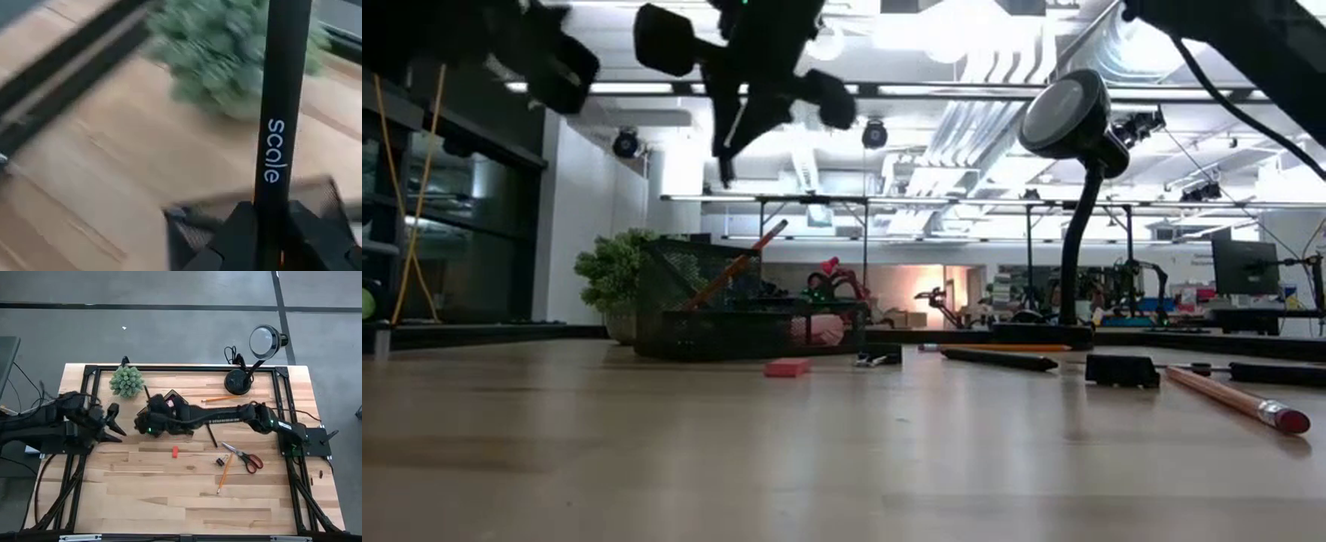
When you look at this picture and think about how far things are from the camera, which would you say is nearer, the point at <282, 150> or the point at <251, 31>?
The point at <282, 150>.
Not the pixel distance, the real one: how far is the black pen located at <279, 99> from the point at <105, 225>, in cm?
26.4 cm.
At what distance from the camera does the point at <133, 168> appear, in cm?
34.5 cm.
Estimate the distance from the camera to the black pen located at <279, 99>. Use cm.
8.3 cm.
